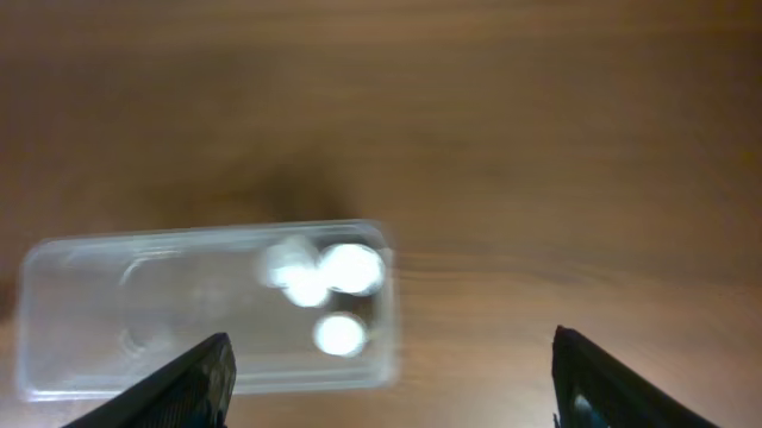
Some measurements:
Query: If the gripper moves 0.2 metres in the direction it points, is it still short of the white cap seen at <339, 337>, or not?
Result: No.
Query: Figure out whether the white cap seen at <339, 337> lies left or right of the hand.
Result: Left.
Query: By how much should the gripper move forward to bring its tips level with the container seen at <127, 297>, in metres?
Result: 0.271 metres.
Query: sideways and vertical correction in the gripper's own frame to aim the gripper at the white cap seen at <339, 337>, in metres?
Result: Left by 0.029 metres and down by 0.133 metres.
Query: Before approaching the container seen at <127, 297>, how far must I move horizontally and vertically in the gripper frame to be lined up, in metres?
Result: Left by 0.277 metres and down by 0.189 metres.
